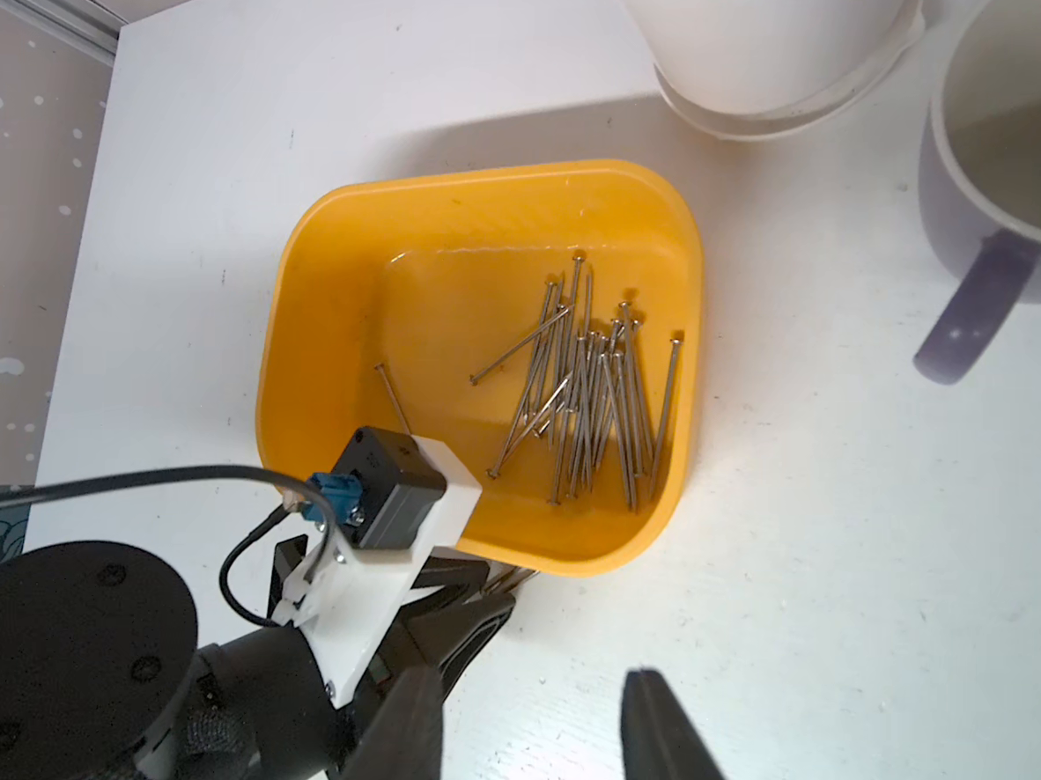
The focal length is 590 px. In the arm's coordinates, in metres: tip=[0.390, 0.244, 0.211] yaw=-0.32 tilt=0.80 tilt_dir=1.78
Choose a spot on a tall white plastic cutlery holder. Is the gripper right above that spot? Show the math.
Tall white plastic cutlery holder: pixel (760, 23)
Where the gripper would land: (732, 568)
Gap right in the image ≈ 0.035 m
Gap up in the image ≈ 0.174 m
Image right, in the arm's axes = (cos(yaw), sin(yaw)) = (cos(-0.32), sin(-0.32)) = (0.949, -0.315)
Image up, in the arm's axes = (-sin(yaw), cos(yaw)) = (0.315, 0.949)
Move = gap right × image right + gap up × image up = 0.035 × (0.949, -0.315) + 0.174 × (0.315, 0.949) = (0.088, 0.154) m
Target = tip + move = (0.390, 0.244) + (0.088, 0.154) = (0.478, 0.398) m
Length of the move = √(0.088² + 0.154²) = 0.177 m
Lined up (within 0.02 m)? 0.177 ≥ 0.02, so no
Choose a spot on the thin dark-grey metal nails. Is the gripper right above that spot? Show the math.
Thin dark-grey metal nails: pixel (579, 398)
Where the gripper would land: (732, 568)
Gap right in the image ≈ -0.070 m
Gap up in the image ≈ 0.076 m
Image right, in the arm's axes = (cos(yaw), sin(yaw)) = (cos(-0.32), sin(-0.32)) = (0.949, -0.315)
Image up, in the arm's axes = (-sin(yaw), cos(yaw)) = (0.315, 0.949)
Move = gap right × image right + gap up × image up = -0.070 × (0.949, -0.315) + 0.076 × (0.315, 0.949) = (-0.042, 0.094) m
Target = tip + move = (0.390, 0.244) + (-0.042, 0.094) = (0.348, 0.338) m
Length of the move = √((-0.042)² + 0.094²) = 0.103 m
Lined up (within 0.02 m)? 0.103 ≥ 0.02, so no
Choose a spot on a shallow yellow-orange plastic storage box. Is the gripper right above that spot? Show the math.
Shallow yellow-orange plastic storage box: pixel (289, 350)
Where the gripper would land: (732, 568)
Gap right in the image ≈ -0.232 m
Gap up in the image ≈ 0.104 m
Image right, in the arm's axes = (cos(yaw), sin(yaw)) = (cos(-0.32), sin(-0.32)) = (0.949, -0.315)
Image up, in the arm's axes = (-sin(yaw), cos(yaw)) = (0.315, 0.949)
Move = gap right × image right + gap up × image up = -0.232 × (0.949, -0.315) + 0.104 × (0.315, 0.949) = (-0.187, 0.172) m
Target = tip + move = (0.390, 0.244) + (-0.187, 0.172) = (0.203, 0.416) m
Length of the move = √((-0.187)² + 0.172²) = 0.254 m
Lined up (within 0.02 m)? 0.254 ≥ 0.02, so no
